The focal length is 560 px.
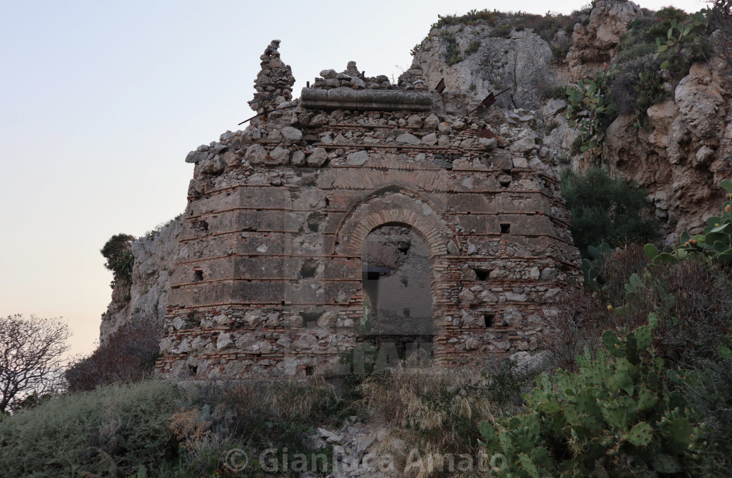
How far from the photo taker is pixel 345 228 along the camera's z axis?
954cm

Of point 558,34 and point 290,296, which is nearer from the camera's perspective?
point 290,296

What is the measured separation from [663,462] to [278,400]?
4916mm

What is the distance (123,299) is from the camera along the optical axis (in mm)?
18328

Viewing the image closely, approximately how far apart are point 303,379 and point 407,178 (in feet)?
12.6

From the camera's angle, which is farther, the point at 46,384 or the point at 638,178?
the point at 638,178

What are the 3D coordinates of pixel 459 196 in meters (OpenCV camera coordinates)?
(1.64, -0.75, 9.91)

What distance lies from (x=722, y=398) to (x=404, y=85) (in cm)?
764

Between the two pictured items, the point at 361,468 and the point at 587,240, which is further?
the point at 587,240

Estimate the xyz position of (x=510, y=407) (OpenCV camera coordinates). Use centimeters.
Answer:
(171, 199, 668)

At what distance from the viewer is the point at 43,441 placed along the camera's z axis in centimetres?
596

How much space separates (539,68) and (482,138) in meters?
17.9

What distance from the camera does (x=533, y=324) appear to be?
9461 millimetres

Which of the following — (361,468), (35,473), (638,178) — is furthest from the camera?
(638,178)

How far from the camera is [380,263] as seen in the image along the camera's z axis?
15477 mm

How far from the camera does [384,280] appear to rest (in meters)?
15.4

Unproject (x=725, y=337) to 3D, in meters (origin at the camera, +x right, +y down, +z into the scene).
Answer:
(3.41, 0.93, 5.35)

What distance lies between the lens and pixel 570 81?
82.3 ft

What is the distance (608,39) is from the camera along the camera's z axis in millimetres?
23578

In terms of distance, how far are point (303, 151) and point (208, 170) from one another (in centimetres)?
178

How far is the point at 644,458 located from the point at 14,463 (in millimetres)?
5907

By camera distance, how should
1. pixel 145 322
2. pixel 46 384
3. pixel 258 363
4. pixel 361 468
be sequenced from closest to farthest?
pixel 361 468
pixel 258 363
pixel 46 384
pixel 145 322

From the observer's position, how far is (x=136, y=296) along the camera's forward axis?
54.8 feet
